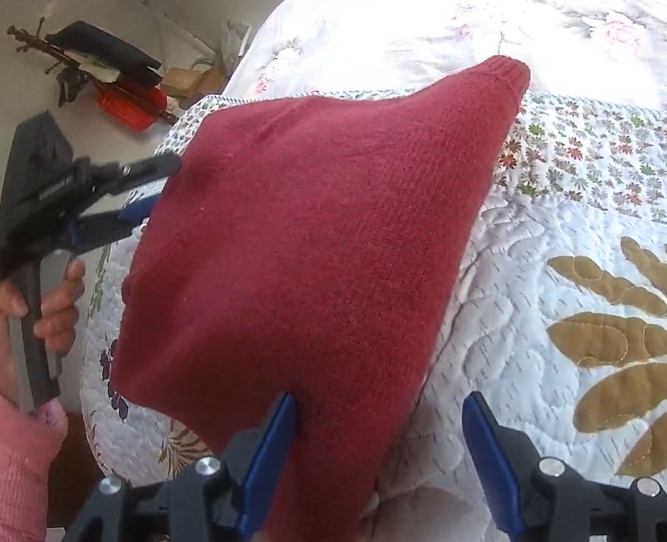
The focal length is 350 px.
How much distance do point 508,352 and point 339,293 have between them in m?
0.08

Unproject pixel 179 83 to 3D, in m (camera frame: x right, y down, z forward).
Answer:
(-1.124, -1.353, 2.064)

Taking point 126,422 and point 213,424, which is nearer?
point 213,424

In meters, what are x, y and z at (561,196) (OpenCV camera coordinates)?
(0.152, -0.056, 0.199)

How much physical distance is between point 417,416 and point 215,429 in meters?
0.10

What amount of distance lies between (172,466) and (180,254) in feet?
0.69

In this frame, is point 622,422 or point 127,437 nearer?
point 622,422

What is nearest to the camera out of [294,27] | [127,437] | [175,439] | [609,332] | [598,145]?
[609,332]

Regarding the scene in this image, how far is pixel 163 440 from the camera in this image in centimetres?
28.0

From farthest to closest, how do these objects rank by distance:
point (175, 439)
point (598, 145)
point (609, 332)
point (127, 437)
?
point (127, 437) → point (175, 439) → point (598, 145) → point (609, 332)

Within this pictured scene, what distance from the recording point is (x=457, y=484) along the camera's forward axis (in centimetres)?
11.7

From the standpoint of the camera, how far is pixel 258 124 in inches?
9.15

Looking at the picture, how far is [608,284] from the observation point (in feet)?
0.42

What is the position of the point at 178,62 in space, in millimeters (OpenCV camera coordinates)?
(-1224, -1617, 2152)

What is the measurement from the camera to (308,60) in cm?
76.8

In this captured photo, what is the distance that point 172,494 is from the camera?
6.2cm

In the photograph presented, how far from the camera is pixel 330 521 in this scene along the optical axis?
0.11 metres

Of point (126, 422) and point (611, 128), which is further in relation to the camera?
point (126, 422)

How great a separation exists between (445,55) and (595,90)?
0.27 m

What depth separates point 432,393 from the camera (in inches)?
5.55

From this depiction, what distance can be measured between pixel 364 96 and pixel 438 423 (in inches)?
13.86

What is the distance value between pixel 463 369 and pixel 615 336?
71 millimetres

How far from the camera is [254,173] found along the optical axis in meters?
0.20
